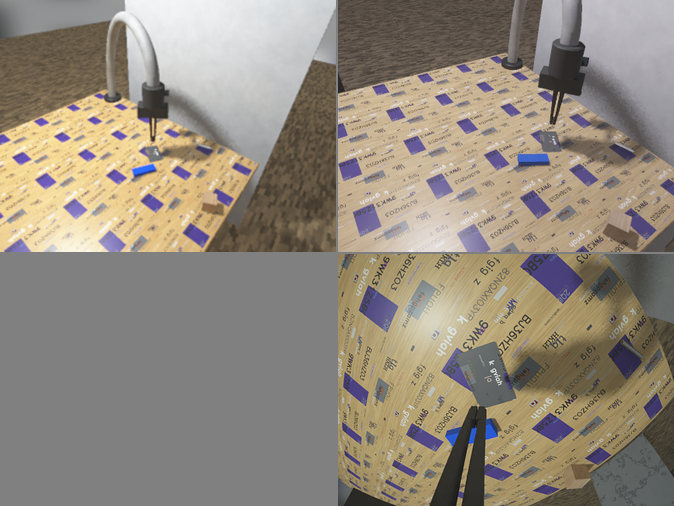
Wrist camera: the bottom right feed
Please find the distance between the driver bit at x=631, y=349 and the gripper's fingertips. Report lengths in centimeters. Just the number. 22.3
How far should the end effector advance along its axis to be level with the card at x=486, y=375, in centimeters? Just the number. 6.6
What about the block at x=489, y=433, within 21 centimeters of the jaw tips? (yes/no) yes
